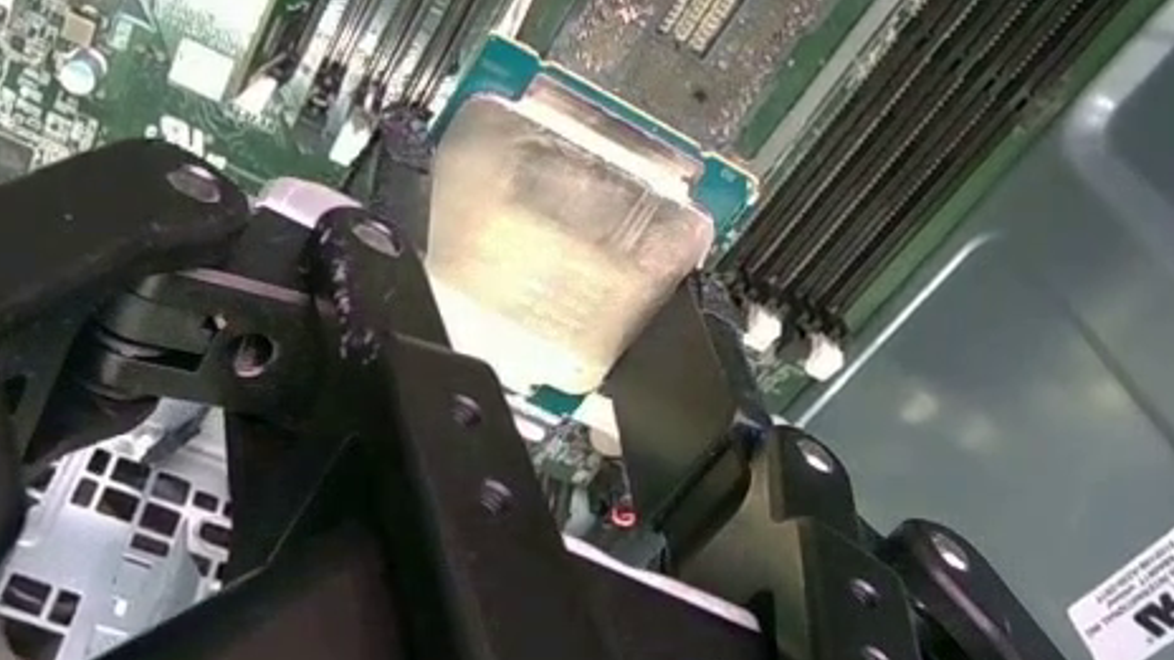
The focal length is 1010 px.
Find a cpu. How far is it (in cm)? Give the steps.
Pixel: (570, 249)
Endpoints: (434, 168), (665, 299)
Apparent size = √((665 - 434)² + (299 - 168)²) = 266 px
Actual size ≈ 4.0 cm
Distance = focal length × actual size / apparent size = 1010 × 4.0 / 266 = 15.2 cm
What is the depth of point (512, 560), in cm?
7.3
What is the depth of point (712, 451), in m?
0.13
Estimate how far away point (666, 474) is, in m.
0.13
